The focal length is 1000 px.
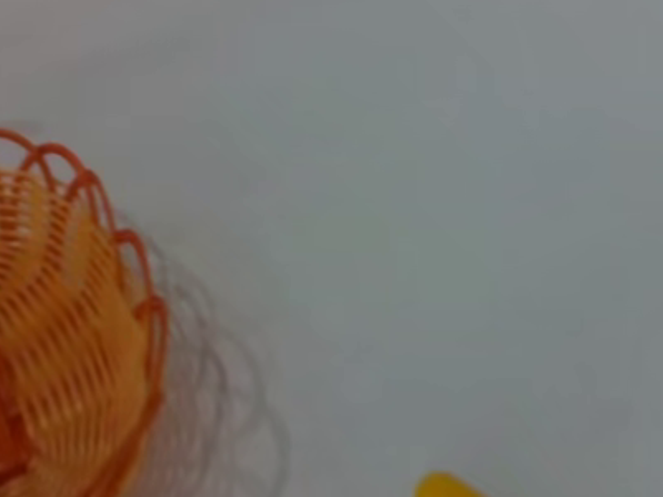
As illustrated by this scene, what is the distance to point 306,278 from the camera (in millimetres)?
349

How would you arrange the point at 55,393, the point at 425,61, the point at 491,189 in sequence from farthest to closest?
the point at 425,61 > the point at 491,189 > the point at 55,393

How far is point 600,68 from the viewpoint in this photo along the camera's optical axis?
41.3 centimetres

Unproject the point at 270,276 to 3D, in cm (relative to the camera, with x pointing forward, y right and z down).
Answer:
(35.2, -2.2, 1.0)

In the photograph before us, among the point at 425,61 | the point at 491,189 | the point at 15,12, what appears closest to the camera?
the point at 491,189

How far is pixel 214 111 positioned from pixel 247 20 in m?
0.071

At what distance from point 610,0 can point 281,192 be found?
17.8cm

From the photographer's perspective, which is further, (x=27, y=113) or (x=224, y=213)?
(x=27, y=113)

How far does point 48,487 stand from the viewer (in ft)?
0.973

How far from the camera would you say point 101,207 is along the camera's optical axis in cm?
39.1

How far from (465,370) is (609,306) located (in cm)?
5.2

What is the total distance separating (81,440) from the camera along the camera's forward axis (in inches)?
12.02

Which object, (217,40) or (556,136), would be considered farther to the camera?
(217,40)

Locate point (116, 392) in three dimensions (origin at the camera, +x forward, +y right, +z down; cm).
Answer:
(31.0, -6.7, 4.5)

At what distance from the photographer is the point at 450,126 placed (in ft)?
1.309

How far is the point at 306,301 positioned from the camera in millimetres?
341

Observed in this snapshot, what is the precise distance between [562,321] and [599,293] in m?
0.017

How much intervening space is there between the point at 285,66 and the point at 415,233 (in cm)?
12.7

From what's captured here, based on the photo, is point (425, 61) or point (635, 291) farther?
point (425, 61)

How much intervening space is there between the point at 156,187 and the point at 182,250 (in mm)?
41

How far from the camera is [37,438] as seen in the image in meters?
0.311

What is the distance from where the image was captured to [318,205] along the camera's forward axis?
37.6 centimetres

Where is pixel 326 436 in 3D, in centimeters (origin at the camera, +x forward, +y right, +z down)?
(30.0, -0.1, 5.7)
